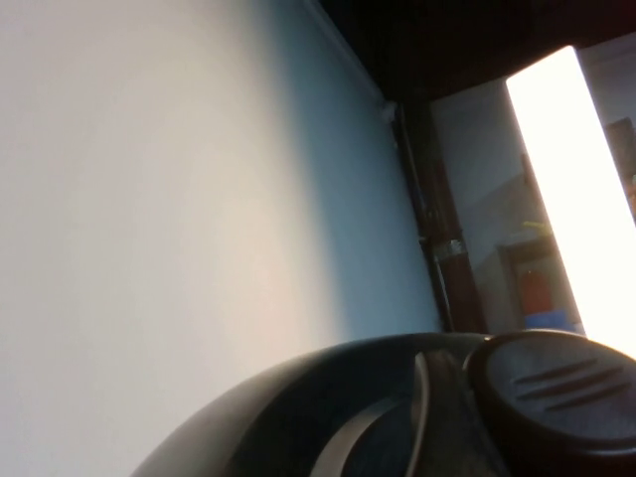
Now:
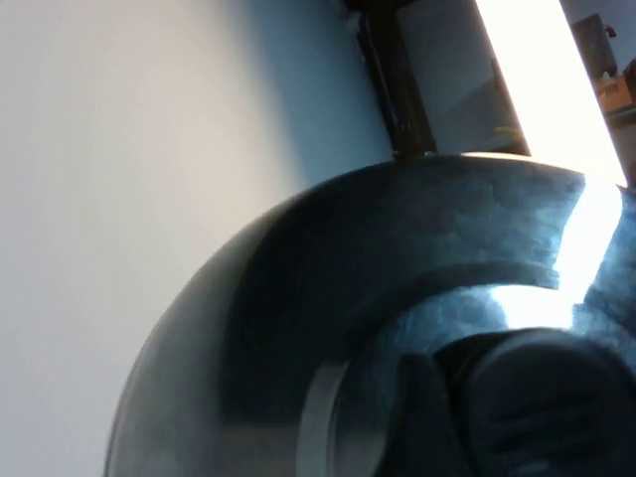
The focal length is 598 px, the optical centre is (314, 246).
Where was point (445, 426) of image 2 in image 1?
on the gripper
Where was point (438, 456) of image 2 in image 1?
on the gripper
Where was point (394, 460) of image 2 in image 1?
on the gripper
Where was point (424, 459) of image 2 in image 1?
on the gripper
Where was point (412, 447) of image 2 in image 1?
on the gripper
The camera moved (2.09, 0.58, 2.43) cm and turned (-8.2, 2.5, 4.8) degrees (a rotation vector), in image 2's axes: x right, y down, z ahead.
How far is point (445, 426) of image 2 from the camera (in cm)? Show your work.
Match in image 1: it moves with the camera, so can't triangulate
Depth by eye ≈ 8.4 cm
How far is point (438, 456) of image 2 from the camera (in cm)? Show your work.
Match in image 1: it moves with the camera, so can't triangulate
Depth by eye ≈ 7.7 cm
